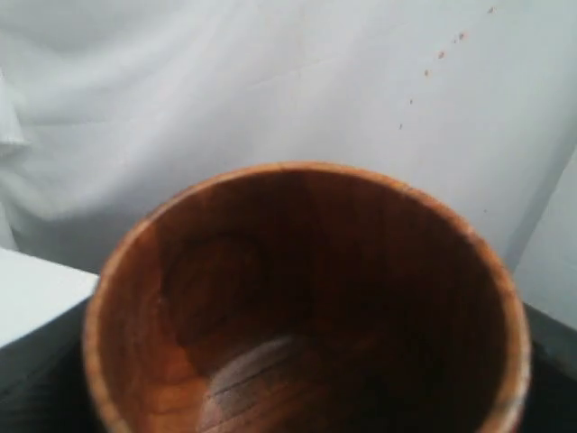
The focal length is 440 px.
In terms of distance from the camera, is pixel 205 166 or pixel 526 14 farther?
pixel 205 166

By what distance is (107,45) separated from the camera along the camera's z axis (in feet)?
2.035

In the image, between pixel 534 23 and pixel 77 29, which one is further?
pixel 77 29

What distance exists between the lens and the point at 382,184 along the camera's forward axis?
0.318 feet

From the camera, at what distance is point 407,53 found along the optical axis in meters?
0.522

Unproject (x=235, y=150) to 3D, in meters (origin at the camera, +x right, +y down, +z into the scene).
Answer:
(-0.075, -0.068, 0.635)

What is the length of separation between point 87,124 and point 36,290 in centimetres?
32.0

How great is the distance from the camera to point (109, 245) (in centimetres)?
76.0

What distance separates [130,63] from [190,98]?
0.098 meters

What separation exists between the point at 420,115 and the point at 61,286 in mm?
443

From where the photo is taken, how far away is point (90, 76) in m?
0.647

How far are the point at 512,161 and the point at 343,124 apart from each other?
0.668ft

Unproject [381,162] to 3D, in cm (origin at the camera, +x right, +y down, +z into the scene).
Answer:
(12.2, -4.5, 57.8)

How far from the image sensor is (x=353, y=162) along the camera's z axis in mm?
590

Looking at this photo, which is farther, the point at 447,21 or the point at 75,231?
the point at 75,231

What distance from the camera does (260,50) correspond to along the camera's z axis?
22.43 inches

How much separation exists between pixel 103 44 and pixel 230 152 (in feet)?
0.748

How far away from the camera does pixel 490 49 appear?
490 mm

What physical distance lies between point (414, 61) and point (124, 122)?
1.378 ft

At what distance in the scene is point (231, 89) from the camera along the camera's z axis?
1.969 ft

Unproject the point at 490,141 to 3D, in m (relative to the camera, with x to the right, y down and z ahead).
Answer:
(0.235, -0.065, 0.518)
